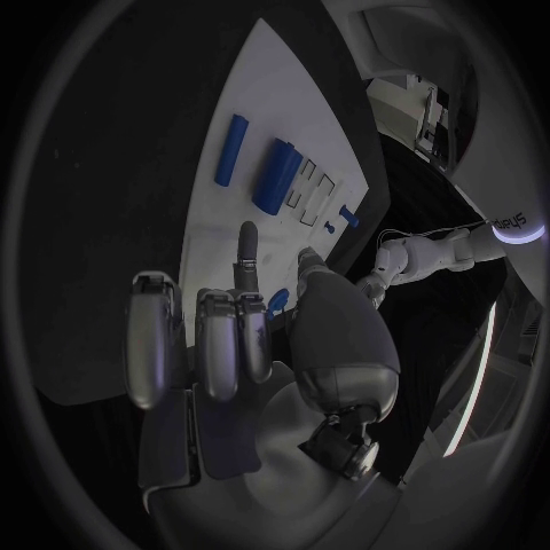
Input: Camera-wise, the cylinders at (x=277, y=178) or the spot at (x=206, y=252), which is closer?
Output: cylinders at (x=277, y=178)
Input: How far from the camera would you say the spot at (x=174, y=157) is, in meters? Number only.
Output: 0.100
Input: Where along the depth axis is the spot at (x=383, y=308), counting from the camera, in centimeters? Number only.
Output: 73.0
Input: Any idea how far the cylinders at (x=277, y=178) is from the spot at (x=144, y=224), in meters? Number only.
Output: 0.134
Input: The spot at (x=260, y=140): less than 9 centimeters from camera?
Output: No
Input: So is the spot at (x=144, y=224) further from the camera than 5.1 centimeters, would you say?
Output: Yes
